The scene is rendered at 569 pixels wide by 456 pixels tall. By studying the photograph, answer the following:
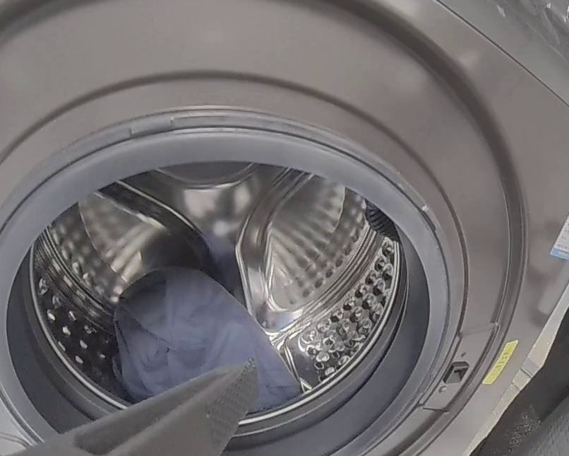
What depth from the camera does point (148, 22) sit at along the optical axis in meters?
0.153

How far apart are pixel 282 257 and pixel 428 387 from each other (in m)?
0.302

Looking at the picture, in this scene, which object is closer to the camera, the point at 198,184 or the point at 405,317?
the point at 405,317

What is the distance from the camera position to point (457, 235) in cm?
23.9

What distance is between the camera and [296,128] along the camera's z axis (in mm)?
181

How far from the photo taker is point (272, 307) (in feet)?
1.922

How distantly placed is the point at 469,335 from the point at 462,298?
0.142ft

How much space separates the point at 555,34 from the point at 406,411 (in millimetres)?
329

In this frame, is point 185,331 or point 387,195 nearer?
point 387,195

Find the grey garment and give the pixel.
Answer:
(566, 430)

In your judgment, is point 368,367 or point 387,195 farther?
point 368,367

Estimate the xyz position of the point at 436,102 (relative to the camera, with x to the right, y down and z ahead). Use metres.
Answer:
(0.085, -0.073, 0.190)

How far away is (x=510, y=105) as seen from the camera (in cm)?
19.0

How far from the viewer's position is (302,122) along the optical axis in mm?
186

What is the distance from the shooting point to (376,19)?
161mm

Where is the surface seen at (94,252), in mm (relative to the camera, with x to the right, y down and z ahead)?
(-251, 36, 491)

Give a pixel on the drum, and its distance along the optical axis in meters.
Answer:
(325, 240), 0.569 meters

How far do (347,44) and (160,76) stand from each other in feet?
0.300

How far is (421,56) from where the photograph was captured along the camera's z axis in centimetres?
17.5
